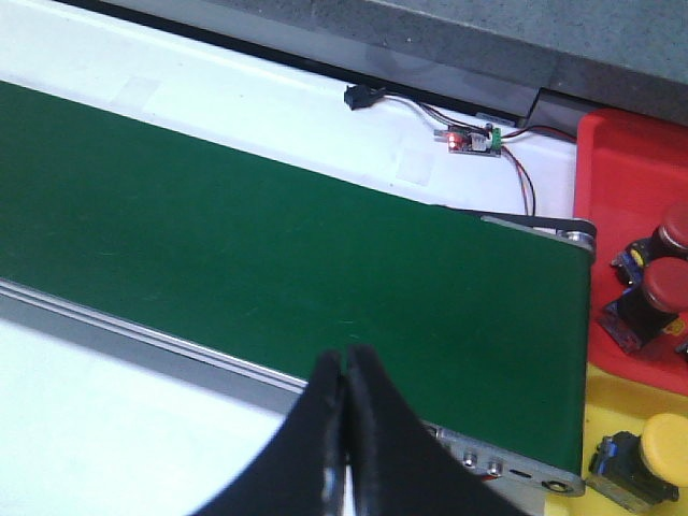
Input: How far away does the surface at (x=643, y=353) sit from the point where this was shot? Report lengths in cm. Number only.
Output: 38.5
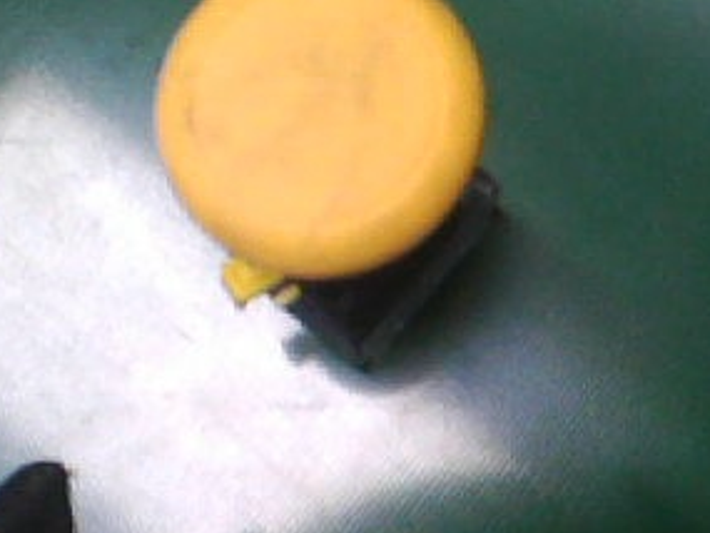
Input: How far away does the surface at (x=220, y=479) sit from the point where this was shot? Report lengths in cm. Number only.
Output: 20.4
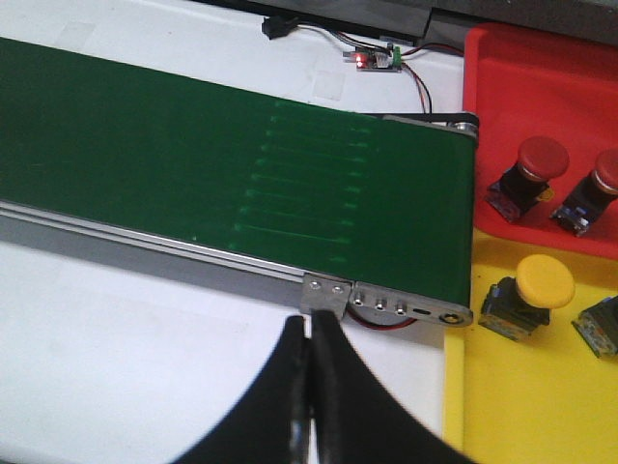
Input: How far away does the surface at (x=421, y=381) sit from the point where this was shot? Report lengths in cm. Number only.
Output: 35.1
